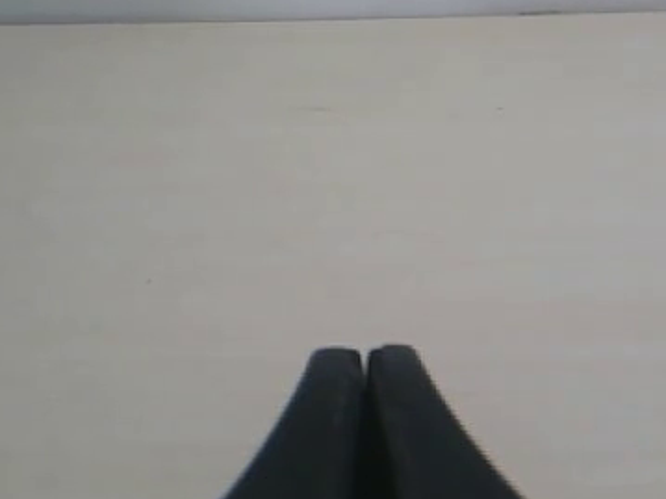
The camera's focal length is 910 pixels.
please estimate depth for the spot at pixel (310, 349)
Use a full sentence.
From where the picture was taken, the spot at pixel (310, 349) is about 39.6 centimetres away.

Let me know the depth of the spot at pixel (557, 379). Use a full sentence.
The camera is separated from the spot at pixel (557, 379) by 37.7 centimetres.

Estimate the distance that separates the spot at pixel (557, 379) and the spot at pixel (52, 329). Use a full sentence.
In the real scene, the spot at pixel (557, 379) and the spot at pixel (52, 329) are separated by 21.8 centimetres, point to point.

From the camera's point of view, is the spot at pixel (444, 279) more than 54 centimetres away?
no

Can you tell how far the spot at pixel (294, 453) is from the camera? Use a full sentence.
The z-distance from the camera to the spot at pixel (294, 453) is 9.2 centimetres.

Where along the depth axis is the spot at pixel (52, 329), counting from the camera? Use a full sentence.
The spot at pixel (52, 329) sits 41.3 centimetres from the camera.

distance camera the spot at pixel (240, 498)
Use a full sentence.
By my estimate, the spot at pixel (240, 498) is 8.4 centimetres from the camera.

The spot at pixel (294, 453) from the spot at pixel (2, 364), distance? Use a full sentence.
The direct distance between the spot at pixel (294, 453) and the spot at pixel (2, 364) works out to 33.4 centimetres.

